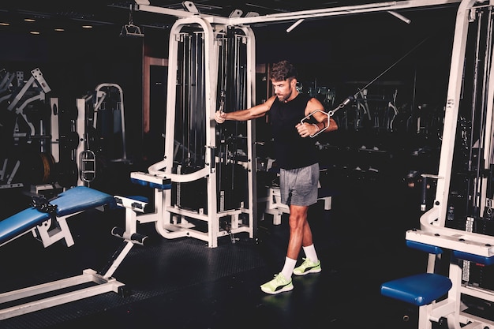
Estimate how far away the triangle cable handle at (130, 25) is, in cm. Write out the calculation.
Endpoints: (132, 4), (132, 36)
Physical size: about 23.1 cm
Apparent size = 36 - 4 = 32 px
Focal length: about 520 px
Depth = focal length * physical size / apparent size = 520 * 23.1 / 32 = 375.4 cm
